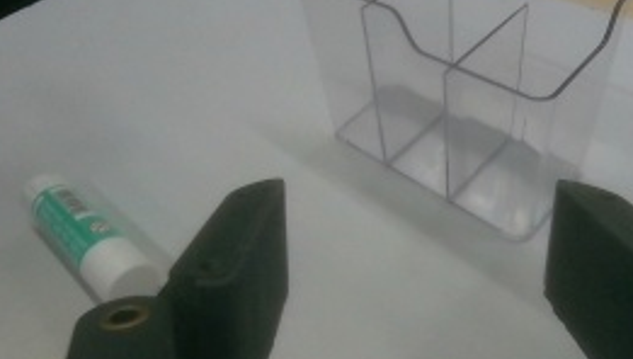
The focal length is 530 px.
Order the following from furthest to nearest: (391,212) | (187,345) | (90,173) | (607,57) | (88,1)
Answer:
1. (88,1)
2. (90,173)
3. (391,212)
4. (607,57)
5. (187,345)

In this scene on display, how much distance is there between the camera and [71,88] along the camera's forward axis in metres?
0.389

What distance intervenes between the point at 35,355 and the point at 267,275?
0.687 ft

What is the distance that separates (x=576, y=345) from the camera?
7.88 inches

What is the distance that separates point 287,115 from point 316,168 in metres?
0.051

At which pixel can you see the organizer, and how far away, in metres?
[464,73], 0.192 metres

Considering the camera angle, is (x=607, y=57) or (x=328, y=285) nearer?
(x=607, y=57)

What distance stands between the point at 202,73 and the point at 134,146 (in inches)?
2.87

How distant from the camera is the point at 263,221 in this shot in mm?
87

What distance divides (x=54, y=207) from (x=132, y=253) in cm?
5.7

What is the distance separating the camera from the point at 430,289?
0.754ft

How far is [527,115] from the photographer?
0.595 ft

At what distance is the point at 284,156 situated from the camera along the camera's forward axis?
304 mm

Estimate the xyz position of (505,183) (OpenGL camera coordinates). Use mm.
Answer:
(80, -2, -215)

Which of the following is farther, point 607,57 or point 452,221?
point 452,221

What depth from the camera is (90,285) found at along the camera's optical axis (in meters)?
0.252

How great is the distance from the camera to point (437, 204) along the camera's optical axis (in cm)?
26.0

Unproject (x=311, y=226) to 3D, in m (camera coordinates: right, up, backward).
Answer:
(-0.002, -0.024, -0.266)
